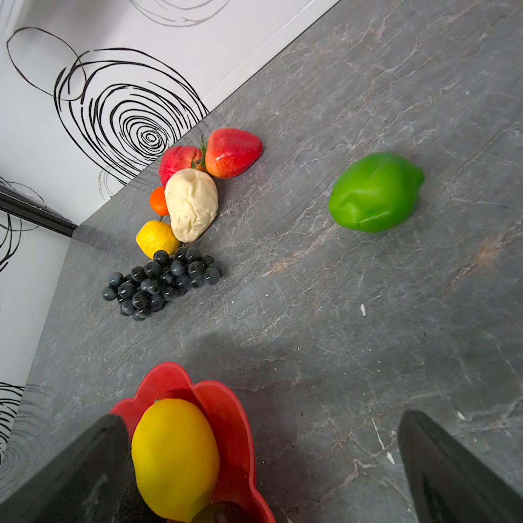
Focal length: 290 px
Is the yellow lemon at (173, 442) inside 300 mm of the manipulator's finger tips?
Yep.
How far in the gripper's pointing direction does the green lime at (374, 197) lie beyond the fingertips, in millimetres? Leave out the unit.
138
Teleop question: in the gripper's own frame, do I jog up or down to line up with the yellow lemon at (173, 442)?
down
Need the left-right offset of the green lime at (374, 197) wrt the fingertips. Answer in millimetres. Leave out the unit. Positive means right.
76
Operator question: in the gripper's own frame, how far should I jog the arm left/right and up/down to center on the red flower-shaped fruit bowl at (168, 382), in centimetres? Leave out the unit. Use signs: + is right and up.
[-8.9, -12.8]
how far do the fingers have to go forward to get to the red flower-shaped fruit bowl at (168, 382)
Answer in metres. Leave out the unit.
0.133
